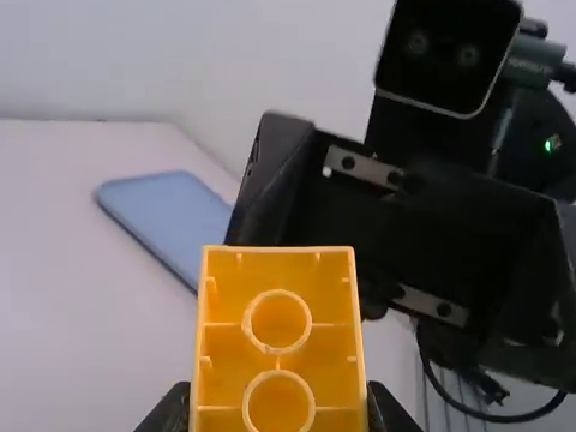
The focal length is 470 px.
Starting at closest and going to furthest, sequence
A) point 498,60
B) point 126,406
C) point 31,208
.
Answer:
1. point 498,60
2. point 126,406
3. point 31,208

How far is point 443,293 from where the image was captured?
0.196 meters

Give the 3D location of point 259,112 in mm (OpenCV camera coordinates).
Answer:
(-57, -204, 934)

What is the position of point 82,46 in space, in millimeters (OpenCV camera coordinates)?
(-284, -234, 644)

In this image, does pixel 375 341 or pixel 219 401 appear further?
pixel 375 341

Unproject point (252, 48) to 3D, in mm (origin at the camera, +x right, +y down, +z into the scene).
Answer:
(-66, -309, 881)

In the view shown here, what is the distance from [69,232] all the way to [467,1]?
441 millimetres

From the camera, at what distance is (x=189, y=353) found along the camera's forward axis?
46.1 cm

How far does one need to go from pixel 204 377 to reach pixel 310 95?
0.856 meters

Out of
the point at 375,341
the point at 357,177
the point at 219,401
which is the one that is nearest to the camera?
the point at 219,401

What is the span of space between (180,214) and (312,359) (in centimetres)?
60.0

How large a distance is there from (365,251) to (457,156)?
0.057 m

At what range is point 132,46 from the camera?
2.427ft

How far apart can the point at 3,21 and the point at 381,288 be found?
53.6 centimetres

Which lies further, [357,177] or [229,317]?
[357,177]

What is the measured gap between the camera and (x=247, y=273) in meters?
0.097

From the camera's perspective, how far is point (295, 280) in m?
0.097

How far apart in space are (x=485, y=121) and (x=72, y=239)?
42.2 cm

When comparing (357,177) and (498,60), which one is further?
(357,177)

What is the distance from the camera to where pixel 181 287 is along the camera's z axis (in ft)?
1.780

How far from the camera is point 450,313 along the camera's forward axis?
195 millimetres

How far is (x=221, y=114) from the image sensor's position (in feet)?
3.088

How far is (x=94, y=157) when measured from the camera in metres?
0.651
